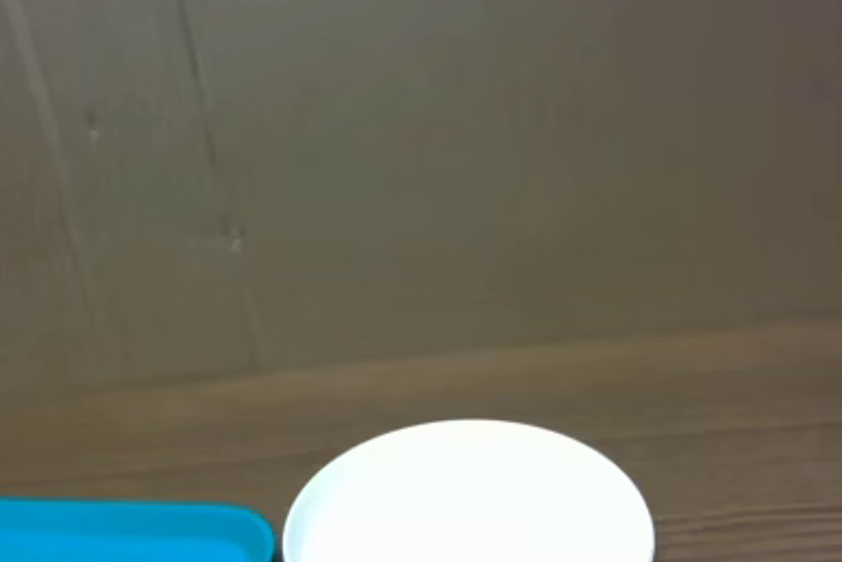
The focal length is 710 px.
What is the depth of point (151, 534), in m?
0.438
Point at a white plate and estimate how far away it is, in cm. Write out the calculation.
Location: (468, 536)
Opposite edges: (283, 545), (653, 545)
Size in pixels = 653 - 283 = 370 px
Real size ≈ 18.1 cm
Distance = focal length · real size / size in pixels = 710 · 18.1 / 370 = 34.7 cm
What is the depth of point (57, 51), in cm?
56.8
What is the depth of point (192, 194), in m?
0.604
